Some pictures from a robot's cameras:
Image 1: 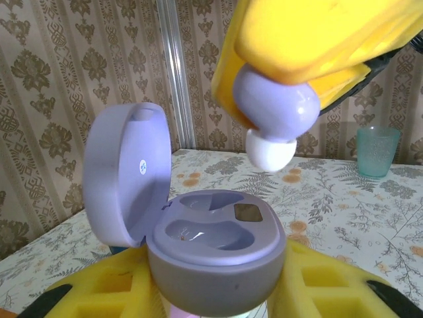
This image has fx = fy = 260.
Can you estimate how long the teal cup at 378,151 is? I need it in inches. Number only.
4.4
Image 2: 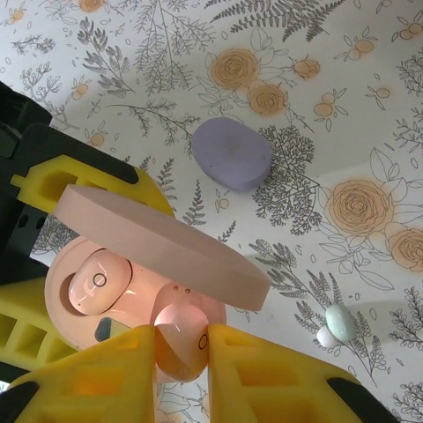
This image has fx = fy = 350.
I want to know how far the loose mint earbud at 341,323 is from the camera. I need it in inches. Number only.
8.0
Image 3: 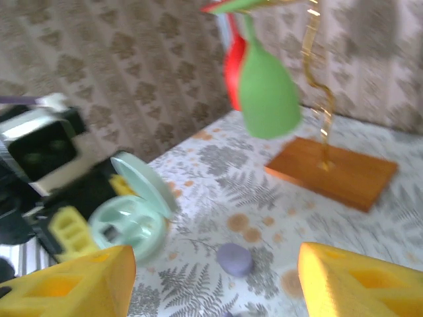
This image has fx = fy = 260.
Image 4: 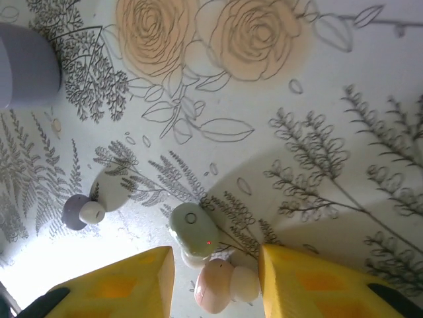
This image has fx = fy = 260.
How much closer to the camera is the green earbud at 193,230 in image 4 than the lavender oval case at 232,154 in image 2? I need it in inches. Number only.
5.6
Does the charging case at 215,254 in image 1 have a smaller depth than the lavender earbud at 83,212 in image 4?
yes
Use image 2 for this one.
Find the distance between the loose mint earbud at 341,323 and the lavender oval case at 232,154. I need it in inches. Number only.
4.9
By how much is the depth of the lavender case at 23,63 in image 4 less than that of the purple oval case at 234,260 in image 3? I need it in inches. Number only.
10.8
